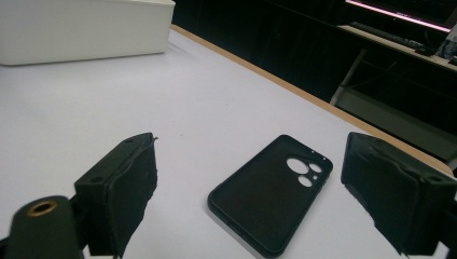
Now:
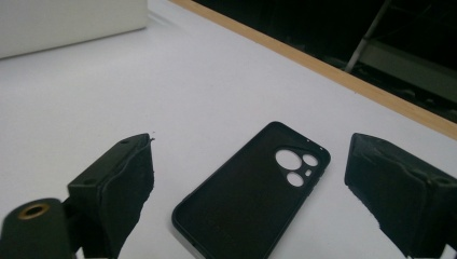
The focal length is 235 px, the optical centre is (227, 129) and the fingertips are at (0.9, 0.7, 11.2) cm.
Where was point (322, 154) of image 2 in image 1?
[325, 163]
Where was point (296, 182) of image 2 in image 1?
[306, 184]
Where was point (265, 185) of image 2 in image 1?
[281, 183]
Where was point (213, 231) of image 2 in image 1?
[244, 214]
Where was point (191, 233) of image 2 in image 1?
[227, 213]
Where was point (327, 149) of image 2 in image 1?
[329, 159]
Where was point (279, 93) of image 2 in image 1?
[283, 114]
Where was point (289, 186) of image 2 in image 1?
[301, 185]
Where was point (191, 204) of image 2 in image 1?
[222, 192]
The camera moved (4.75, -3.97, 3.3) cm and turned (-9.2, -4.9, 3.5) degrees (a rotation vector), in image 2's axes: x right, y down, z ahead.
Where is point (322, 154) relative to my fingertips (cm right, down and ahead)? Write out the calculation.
Match in image 1: (325, 163)
Lens distortion: small
Without the rotation = (325, 163) rotated by (9.2, 4.9, -3.5) degrees = (349, 119)
Disparity in y = 119 - 154 = -35 px
Pixels from centre = 119 - 129 = -10 px
Depth = (focal length · move down - pixels from centre · move ahead) / disparity = (235 · (-3.97) - (-10) · 3.3) / (-35) = (-932.95 - (-33)) / (-35) = -899.95 / (-35) = 25.7 cm
Right of the camera = (x - centre x) · depth / focal length = (322 - 227) · 25.7 / 235 = 10.4 cm
Down from the camera = (y - centre y) · depth / focal length = (154 - 129) · 25.7 / 235 = 2.7 cm
Offset = (right, down, depth) - fingertips = (10.4, 2.7, 25.7) - (0.9, 0.7, 11.2) = (9.5, 2.0, 14.5) cm
Would the fingertips close on that exact spot? no
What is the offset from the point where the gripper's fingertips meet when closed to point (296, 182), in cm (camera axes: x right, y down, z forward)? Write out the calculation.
Match in image 1: (306, 184)
Lens distortion: small
Without the rotation = (306, 184) rotated by (9.2, 4.9, -3.5) degrees = (329, 141)
Disparity in y = 141 - 182 = -41 px
Pixels from centre = 141 - 129 = 12 px
Depth = (focal length · move down - pixels from centre · move ahead) / disparity = (235 · (-3.97) - 12 · 3.3) / (-41) = (-932.95 - 39.6) / (-41) = -972.55 / (-41) = 23.7 cm
Right of the camera = (x - centre x) · depth / focal length = (296 - 227) · 23.7 / 235 = 7.0 cm
Down from the camera = (y - centre y) · depth / focal length = (182 - 129) · 23.7 / 235 = 5.3 cm
Offset = (right, down, depth) - fingertips = (7.0, 5.3, 23.7) - (0.9, 0.7, 11.2) = (6.1, 4.6, 12.5) cm
Would the fingertips close on that exact spot? no
